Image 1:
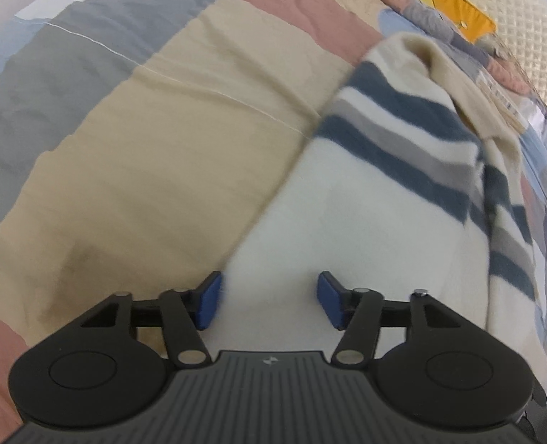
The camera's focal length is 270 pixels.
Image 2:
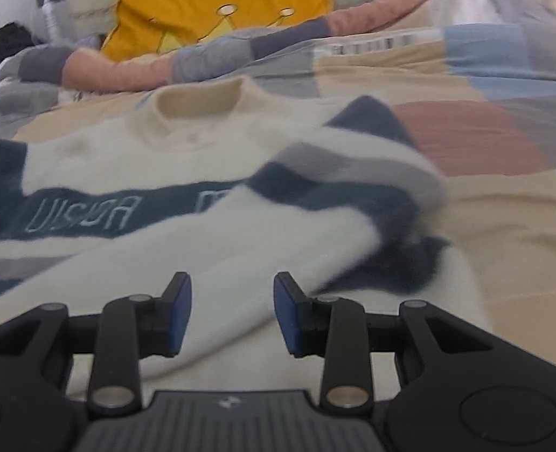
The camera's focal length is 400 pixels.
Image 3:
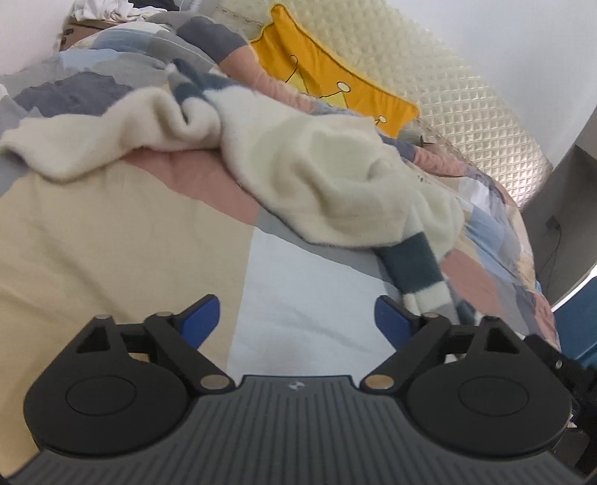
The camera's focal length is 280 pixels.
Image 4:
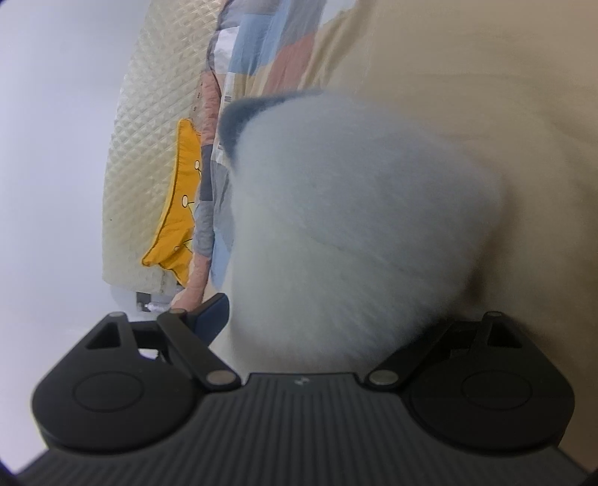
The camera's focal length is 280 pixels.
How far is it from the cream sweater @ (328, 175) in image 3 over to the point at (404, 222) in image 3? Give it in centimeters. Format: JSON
{"answer_cm": 12}

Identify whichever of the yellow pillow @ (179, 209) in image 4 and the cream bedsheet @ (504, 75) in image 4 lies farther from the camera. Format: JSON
{"answer": "yellow pillow"}

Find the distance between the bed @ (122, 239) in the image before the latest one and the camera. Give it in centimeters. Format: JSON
{"answer_cm": 19}

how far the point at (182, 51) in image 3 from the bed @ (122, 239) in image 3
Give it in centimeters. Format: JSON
{"answer_cm": 51}

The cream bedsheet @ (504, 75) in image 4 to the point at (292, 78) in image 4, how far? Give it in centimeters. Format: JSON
{"answer_cm": 33}

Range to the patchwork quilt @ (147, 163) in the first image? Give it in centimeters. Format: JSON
{"answer_cm": 18}

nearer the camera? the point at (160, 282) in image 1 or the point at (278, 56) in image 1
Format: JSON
{"answer": "point at (160, 282) in image 1"}

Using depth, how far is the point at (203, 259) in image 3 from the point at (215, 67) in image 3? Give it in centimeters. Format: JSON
{"answer_cm": 50}

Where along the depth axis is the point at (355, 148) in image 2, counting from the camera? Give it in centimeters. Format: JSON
{"answer_cm": 33}

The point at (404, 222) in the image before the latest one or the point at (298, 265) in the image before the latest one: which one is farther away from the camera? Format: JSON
{"answer": "point at (404, 222) in the image before the latest one"}

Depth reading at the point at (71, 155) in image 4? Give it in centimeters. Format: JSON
{"answer_cm": 97}

